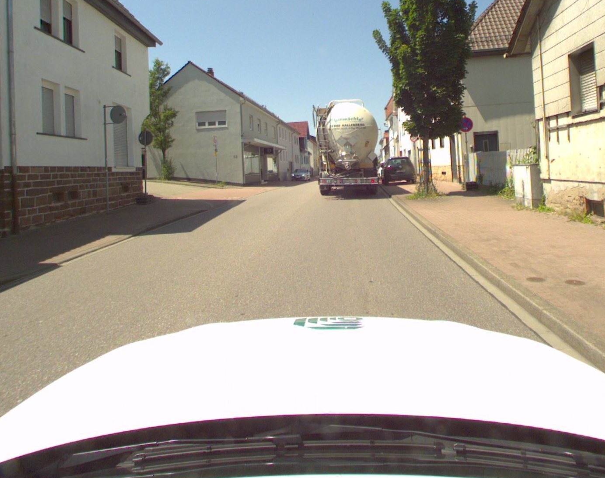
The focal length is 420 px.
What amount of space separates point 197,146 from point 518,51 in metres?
26.2

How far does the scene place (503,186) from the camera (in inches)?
528

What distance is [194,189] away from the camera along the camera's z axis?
26.8m

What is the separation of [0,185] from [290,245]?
7.30 m

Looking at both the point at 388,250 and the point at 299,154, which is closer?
the point at 388,250

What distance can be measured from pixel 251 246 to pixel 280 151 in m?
41.2

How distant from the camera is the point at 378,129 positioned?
52.3 feet

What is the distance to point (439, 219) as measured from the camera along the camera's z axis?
30.4 feet

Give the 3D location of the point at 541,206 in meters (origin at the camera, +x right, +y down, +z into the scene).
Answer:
(5.61, -0.76, 9.71)

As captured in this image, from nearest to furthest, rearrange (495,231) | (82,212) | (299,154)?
(495,231), (82,212), (299,154)

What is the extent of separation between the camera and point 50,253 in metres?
8.59

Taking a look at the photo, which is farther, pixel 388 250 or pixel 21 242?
pixel 21 242

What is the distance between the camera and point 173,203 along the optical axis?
702 inches

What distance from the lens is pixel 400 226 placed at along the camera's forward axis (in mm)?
9302

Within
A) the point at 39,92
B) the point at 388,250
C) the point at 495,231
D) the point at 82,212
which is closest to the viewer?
the point at 388,250

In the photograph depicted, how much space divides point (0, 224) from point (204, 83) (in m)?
23.8

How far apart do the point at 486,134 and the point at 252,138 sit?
17.4 meters

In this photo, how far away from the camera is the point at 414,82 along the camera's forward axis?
12976 mm

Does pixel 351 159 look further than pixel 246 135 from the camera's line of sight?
No

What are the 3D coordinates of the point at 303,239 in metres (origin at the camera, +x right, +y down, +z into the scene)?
(0.05, -0.03, 8.27)

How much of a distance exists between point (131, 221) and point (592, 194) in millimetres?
11217

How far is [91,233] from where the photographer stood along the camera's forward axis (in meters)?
10.6

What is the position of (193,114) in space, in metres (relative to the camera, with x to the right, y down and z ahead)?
(-8.27, -9.40, 31.70)
